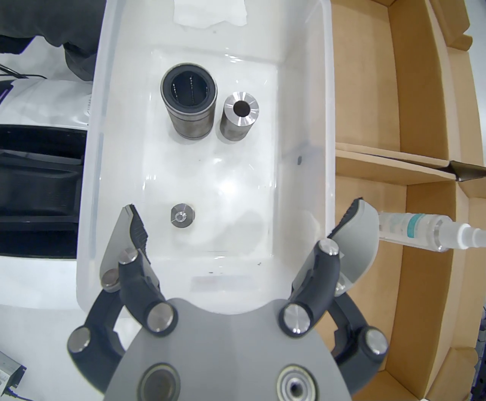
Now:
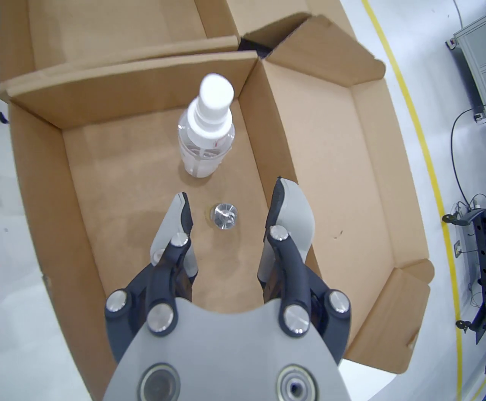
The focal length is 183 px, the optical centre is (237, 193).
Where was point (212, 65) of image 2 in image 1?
[429, 175]
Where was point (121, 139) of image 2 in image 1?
hidden
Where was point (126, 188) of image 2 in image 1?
hidden
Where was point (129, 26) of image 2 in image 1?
[354, 106]
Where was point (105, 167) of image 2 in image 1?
hidden
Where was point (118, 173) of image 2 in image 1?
hidden
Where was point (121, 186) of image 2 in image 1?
hidden
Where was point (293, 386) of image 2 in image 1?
on the gripper
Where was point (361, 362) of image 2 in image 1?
out of view
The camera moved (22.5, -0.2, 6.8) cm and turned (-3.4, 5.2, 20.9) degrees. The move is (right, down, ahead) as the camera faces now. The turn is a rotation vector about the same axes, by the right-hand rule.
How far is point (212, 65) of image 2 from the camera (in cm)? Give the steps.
Match in image 1: (429, 175)
Lens distortion: too large to triangulate
Estimated depth: about 16.4 cm
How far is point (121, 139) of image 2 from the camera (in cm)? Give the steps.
Match in image 1: hidden, so can't triangulate
Estimated depth: about 19.9 cm
